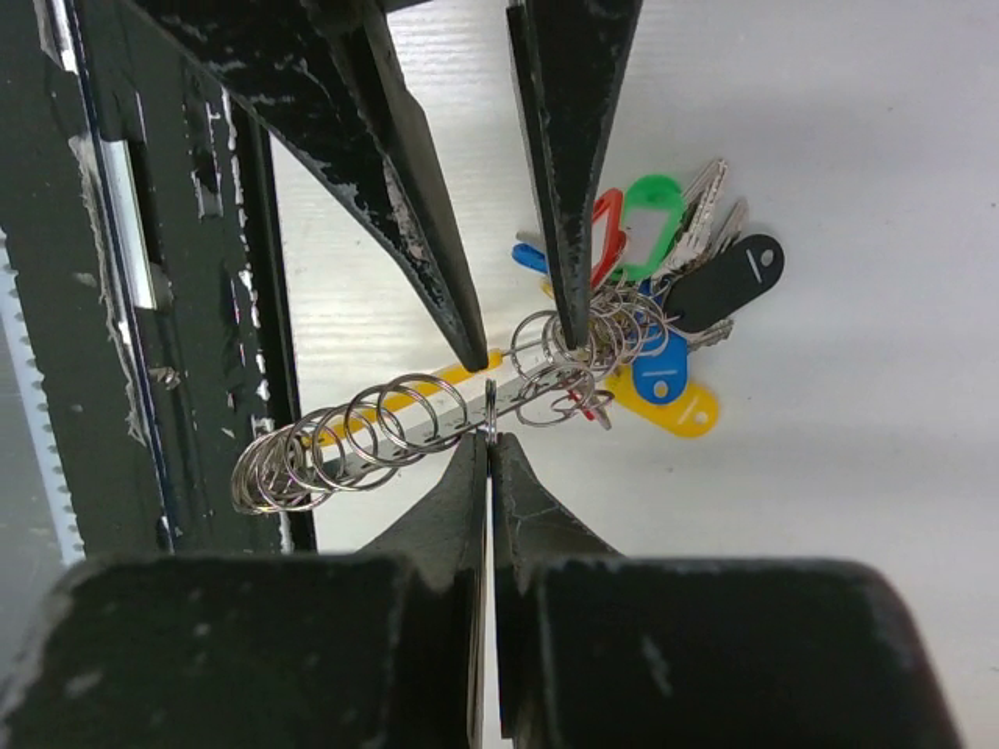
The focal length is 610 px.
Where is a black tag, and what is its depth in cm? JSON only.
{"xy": [703, 297], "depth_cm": 22.2}
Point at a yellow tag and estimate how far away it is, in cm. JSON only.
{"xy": [692, 414], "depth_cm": 24.2}
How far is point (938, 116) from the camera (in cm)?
20.3
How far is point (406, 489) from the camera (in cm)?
27.4
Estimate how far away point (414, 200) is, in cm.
10.0
